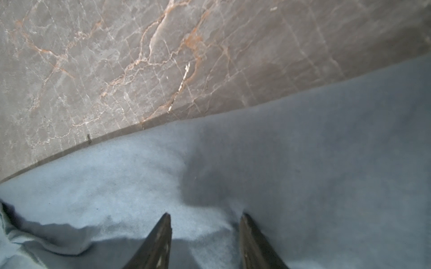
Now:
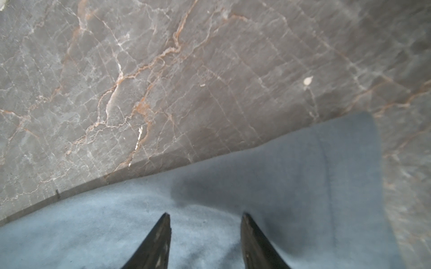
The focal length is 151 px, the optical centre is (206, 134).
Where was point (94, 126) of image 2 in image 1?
[134, 64]
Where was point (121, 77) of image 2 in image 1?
[171, 5]
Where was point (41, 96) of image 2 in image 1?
[80, 32]
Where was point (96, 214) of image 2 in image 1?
[127, 162]
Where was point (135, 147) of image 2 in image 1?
[179, 88]
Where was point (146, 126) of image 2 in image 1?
[195, 63]
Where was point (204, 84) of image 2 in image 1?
[276, 7]
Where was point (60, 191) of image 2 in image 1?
[91, 136]
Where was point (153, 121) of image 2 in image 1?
[204, 56]
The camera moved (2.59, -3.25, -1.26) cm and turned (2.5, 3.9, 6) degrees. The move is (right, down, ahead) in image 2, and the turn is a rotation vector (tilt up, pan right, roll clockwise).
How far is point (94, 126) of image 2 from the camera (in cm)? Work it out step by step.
Same point in image 1: (134, 64)
Lens distortion: small, but non-square pixels can throw off triangulation
Depth by eye ~ 12.5 cm
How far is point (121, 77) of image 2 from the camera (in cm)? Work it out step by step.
Same point in image 1: (171, 5)
Lens distortion: small, but non-square pixels can throw off triangulation
Depth by eye ~ 11.3 cm
